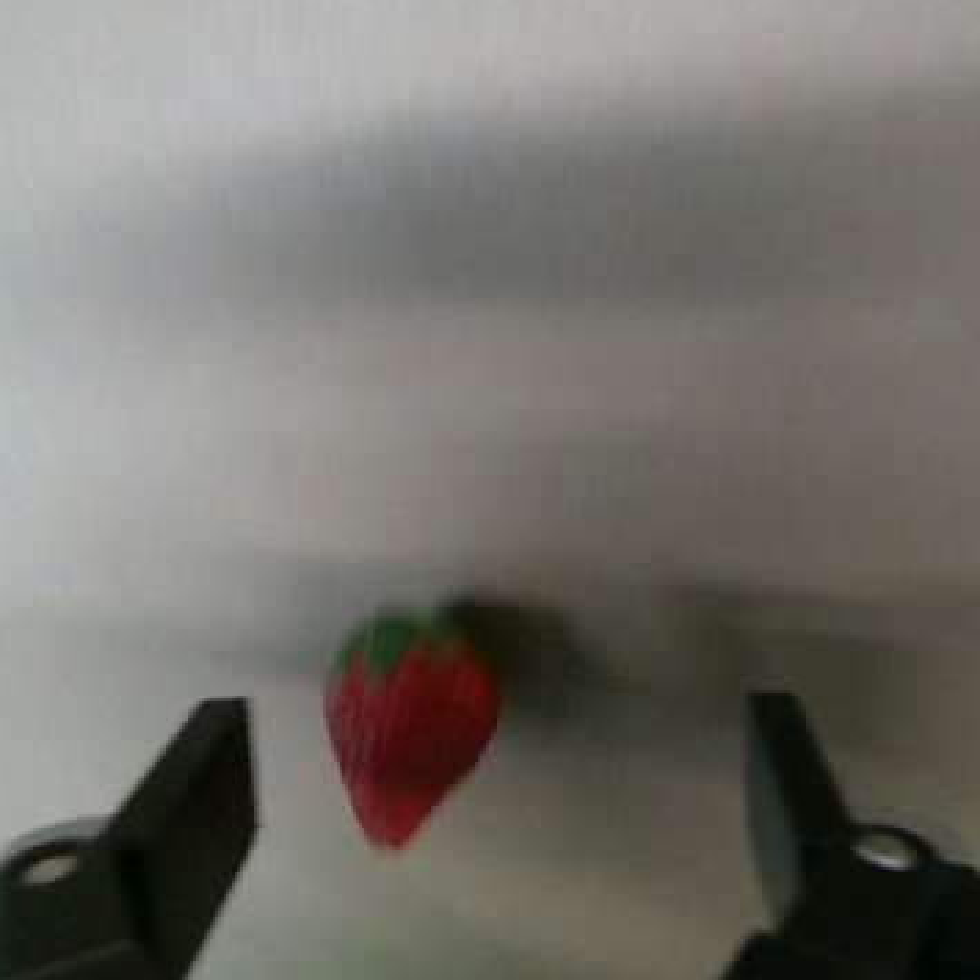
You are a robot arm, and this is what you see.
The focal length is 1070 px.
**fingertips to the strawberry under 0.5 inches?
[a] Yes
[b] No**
b

